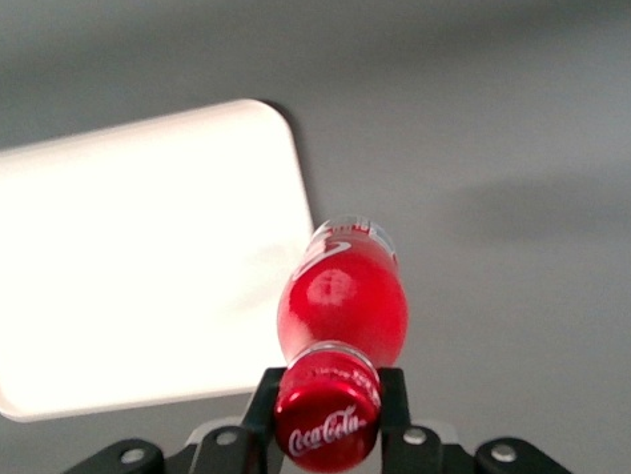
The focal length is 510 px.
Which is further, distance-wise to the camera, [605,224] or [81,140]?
[81,140]

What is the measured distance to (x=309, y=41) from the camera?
422 millimetres

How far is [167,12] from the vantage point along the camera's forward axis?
17.14 inches

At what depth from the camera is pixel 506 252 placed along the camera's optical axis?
1.440 ft

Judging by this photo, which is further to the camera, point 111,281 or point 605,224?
point 111,281

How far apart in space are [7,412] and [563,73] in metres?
0.632

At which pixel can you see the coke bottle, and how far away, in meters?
(341, 308), 0.176 meters

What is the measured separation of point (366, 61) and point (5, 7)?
0.316m

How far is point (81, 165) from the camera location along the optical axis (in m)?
0.482

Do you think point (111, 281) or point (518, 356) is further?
point (111, 281)

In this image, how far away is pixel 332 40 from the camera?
0.419m

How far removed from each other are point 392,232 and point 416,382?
14.9cm

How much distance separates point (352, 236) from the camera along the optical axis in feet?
0.791

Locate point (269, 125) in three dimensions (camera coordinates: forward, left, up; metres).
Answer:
(0.444, 0.039, 0.096)

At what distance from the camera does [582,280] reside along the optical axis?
1.424 feet

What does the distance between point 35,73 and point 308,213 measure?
0.890ft

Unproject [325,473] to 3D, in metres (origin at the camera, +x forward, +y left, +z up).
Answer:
(0.129, -0.003, -0.059)

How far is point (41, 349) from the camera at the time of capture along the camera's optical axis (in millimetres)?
540
